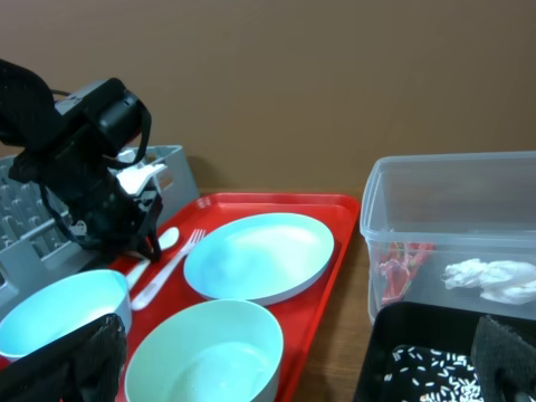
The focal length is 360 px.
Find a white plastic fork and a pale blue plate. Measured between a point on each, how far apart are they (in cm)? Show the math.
White plastic fork: pixel (140, 302), depth ≈ 41.1 cm
Pale blue plate: pixel (259, 260), depth ≈ 45.5 cm
Gap in the image plane ≈ 13.8 cm
Depth gap = 45.5 - 41.1 = 4.4 cm
Straight-line distance = sqrt(gap in the image plane^2 + depth gap^2) = sqrt(13.8^2 + 4.4^2) = 14.5 cm
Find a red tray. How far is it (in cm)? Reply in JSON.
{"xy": [214, 210], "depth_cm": 61.3}
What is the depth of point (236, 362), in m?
0.317
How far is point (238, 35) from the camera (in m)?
0.569
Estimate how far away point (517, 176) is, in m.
0.404
